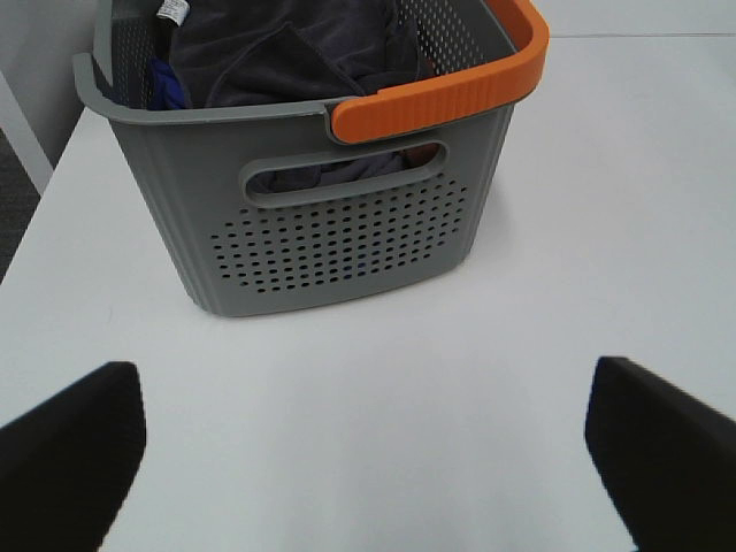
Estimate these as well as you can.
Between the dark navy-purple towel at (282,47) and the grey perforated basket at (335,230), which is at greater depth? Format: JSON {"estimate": "dark navy-purple towel"}
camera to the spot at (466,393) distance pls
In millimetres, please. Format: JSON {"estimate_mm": 386}
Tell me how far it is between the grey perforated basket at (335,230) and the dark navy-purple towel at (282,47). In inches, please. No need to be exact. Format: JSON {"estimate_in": 8}
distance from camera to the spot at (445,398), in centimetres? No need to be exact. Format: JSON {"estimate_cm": 38}
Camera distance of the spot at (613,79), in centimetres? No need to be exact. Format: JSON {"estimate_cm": 64}
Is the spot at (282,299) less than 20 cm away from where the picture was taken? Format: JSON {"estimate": false}
